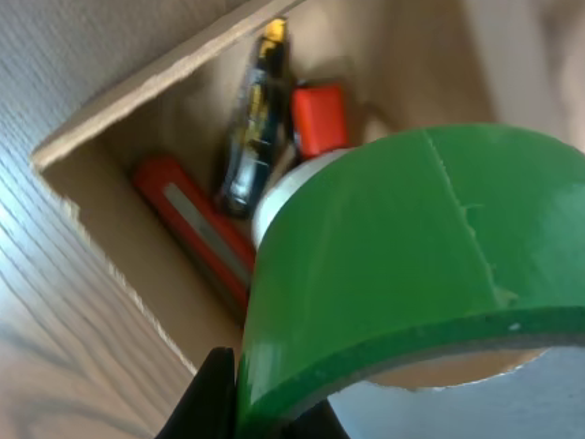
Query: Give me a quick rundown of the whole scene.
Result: A big green tape roll fills much of the foreground, with dark gripper parts at the bottom edge. Behind it is an open cardboard box with red, black-and-yellow and white items inside. The box sits on a surface with visible wood grain.
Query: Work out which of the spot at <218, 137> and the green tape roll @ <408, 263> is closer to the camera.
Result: The green tape roll @ <408, 263>.
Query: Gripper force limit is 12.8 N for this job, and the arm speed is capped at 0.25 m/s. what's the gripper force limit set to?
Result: The gripper force limit is 12.8 N.
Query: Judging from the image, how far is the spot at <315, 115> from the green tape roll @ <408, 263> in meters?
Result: 0.161 metres.
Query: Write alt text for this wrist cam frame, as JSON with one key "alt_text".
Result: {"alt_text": "A green roll of tape close to the camera, above an open cardboard box holding a few small items on a wood-grain surface."}
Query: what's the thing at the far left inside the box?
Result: It's a long red object with a grey strip down its middle, possibly a utility knife.
